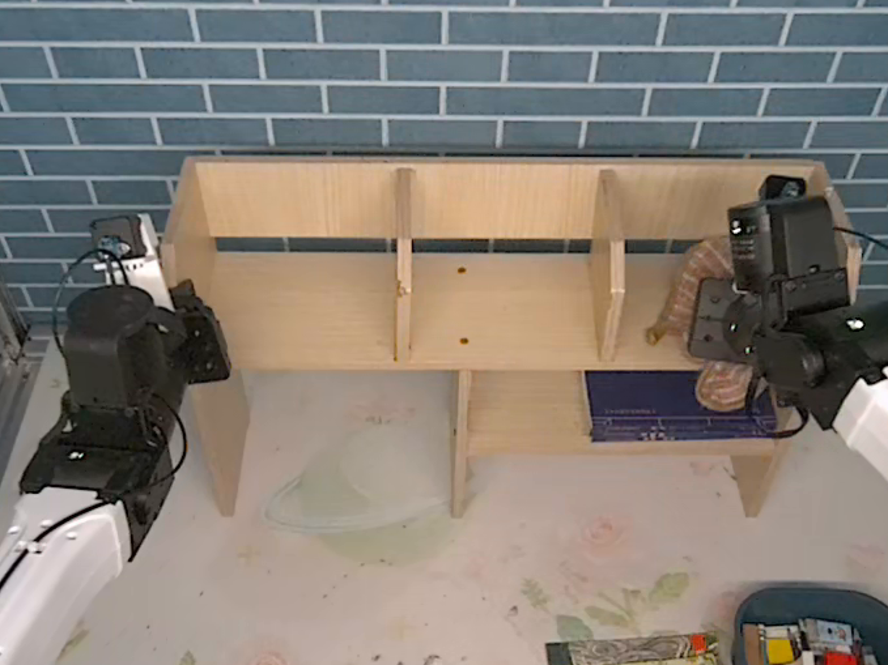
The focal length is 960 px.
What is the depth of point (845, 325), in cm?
58.9
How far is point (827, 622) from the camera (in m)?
0.94
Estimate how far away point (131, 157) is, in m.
1.07
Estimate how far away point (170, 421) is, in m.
0.69
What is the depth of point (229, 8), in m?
0.94
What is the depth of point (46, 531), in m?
0.56
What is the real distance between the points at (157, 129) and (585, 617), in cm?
69.2
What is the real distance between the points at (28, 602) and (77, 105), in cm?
68.2
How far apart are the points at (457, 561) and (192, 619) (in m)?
0.28
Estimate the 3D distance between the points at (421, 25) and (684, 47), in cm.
26.6
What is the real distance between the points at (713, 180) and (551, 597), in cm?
43.9
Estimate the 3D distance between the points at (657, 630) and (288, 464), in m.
0.45
